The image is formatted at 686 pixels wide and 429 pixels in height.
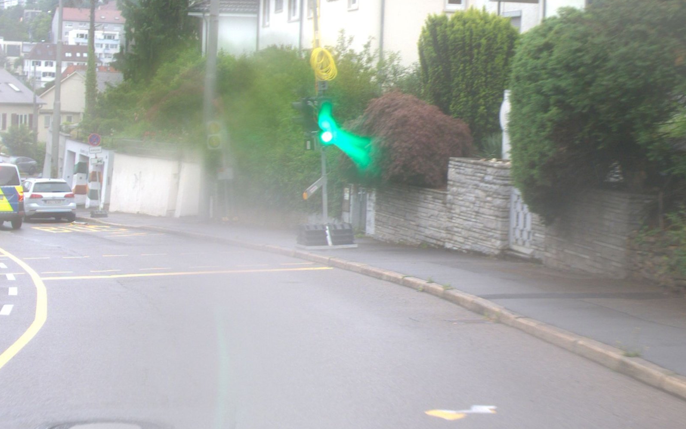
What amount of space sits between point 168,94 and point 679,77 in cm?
5203

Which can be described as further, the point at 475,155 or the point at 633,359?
the point at 475,155

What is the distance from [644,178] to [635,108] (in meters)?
1.55

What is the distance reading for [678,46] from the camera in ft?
58.6

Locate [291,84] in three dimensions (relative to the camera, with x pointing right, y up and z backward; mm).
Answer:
(-1398, 3522, -40244)

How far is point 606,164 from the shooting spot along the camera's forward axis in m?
20.4

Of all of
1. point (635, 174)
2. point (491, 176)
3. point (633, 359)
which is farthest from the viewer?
point (491, 176)

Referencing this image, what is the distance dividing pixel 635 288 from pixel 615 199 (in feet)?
6.33

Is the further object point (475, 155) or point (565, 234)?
point (475, 155)

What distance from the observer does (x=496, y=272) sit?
21751mm

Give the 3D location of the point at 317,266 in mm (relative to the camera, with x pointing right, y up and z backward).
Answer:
(-434, -879, -25083)

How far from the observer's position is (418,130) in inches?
1123

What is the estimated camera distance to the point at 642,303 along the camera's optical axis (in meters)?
16.8

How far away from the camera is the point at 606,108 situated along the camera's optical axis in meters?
19.0

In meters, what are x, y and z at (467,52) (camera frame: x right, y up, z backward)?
(2.49, 3.22, -29.64)

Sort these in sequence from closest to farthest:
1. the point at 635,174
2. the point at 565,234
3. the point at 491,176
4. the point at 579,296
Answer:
the point at 579,296
the point at 635,174
the point at 565,234
the point at 491,176

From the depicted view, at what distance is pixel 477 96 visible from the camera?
97.2ft

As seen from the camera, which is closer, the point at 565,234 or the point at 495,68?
the point at 565,234

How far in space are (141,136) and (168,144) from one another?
755cm

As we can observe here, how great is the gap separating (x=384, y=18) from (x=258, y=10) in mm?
26337

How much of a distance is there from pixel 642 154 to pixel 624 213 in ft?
3.20

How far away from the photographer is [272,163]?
39019mm

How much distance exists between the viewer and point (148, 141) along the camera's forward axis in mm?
56723
